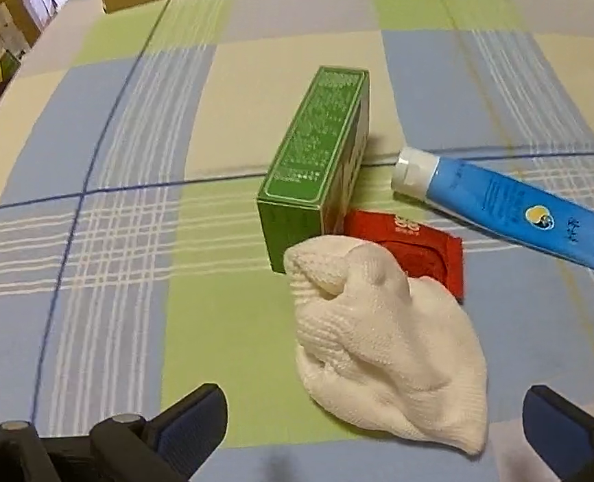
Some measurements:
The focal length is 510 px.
Prompt: Kindly provide the distance between the green carton at 315,158 and the red packet at 411,247. Give it in mm. Digits only.
Response: 62

Prompt: I want to know how far the point at 199,291 is from the point at 38,417. Give it in mm. Digits only.
Response: 108

Prompt: For the worktop at 129,269 and the green carton at 315,158, how much farther from the camera is the first, in mm? Digits only.
Response: 36

Prompt: Tell me the distance from the viewpoint to the blue tube at 507,208. Give it in mm. Digits only.
Response: 268

Prompt: Tell me the distance from the viewpoint to the red packet at 411,247. Give it in mm. Digits only.
Response: 240

Prompt: depth from camera for the crumpled white cloth at 390,352
Give it in mm. Digits only.
Response: 179

